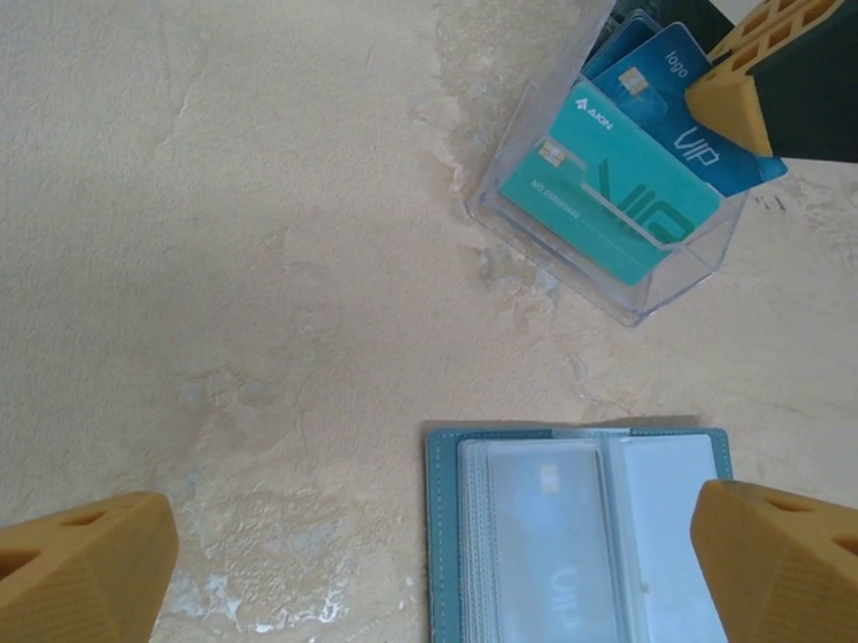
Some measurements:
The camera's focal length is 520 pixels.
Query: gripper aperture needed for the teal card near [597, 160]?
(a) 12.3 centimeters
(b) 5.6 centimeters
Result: (b)
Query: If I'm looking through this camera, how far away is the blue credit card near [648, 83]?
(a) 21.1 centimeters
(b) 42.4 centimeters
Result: (a)
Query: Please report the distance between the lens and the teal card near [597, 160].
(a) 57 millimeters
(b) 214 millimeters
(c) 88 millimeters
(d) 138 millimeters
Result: (b)
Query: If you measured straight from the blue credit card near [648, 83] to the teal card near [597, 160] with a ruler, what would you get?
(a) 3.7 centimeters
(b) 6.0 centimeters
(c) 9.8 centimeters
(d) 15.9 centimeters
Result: (a)
